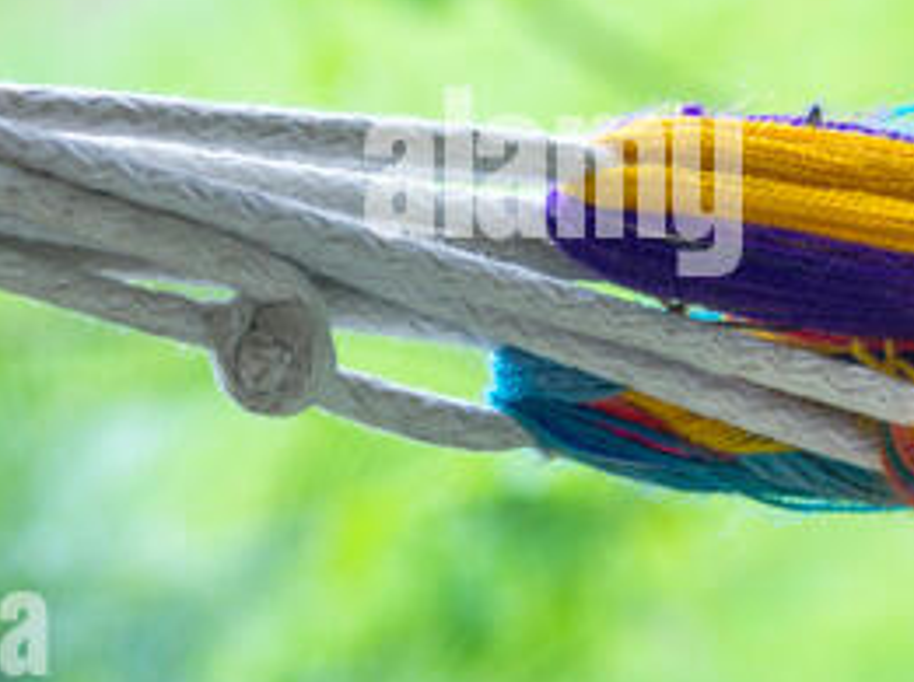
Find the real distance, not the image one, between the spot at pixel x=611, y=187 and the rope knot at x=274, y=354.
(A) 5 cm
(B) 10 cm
(A)
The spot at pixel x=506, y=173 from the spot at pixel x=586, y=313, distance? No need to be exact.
3 cm
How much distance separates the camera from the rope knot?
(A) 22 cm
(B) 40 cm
(B)
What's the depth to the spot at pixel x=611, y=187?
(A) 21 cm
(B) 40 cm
(B)
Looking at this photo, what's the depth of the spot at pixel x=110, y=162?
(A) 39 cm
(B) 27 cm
(A)
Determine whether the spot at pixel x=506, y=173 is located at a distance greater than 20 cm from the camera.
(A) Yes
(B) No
(A)
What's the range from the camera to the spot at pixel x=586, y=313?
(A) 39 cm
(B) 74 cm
(A)
